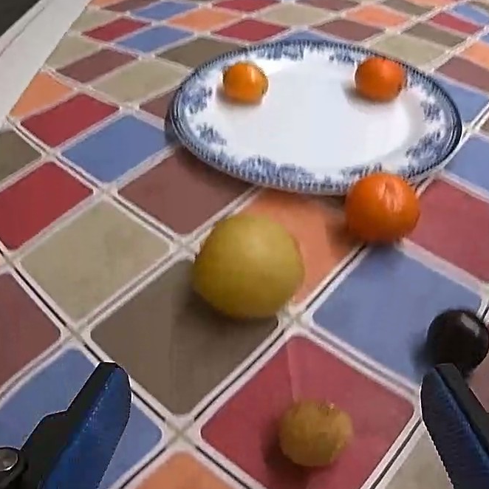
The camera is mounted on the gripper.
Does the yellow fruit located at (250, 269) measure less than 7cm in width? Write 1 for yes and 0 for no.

1

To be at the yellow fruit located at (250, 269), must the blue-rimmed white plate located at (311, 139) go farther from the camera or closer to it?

closer

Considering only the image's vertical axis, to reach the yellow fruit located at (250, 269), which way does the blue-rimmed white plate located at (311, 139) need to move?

down

